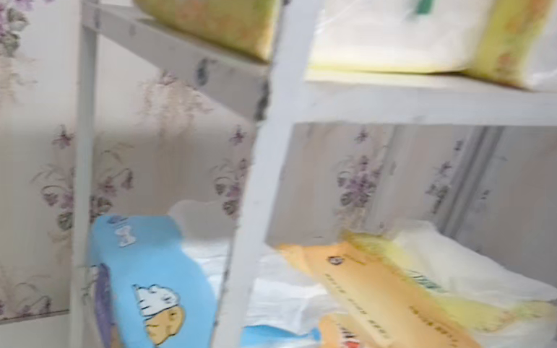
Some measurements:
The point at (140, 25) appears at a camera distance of 0.210 m.
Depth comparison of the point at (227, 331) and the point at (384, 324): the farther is the point at (384, 324).
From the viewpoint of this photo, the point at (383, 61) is 0.186 m away.
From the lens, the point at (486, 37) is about 0.206 m away.
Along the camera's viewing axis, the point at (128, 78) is 0.530 m out.
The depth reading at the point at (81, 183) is 0.327 m.
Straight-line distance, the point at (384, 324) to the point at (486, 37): 0.162 m.
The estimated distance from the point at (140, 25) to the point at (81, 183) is 0.154 m.
